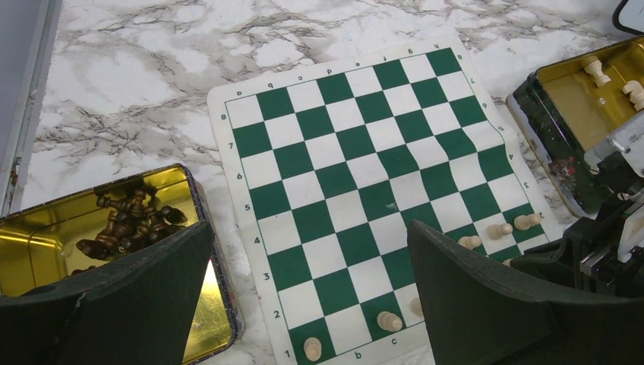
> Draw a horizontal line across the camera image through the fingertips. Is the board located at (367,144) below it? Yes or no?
No.
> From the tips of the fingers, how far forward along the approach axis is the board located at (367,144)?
About 19.8 cm.
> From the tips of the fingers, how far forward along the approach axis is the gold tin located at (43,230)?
About 8.9 cm.
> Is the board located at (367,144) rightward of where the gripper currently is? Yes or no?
Yes.
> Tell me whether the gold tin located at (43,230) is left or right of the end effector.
Left.
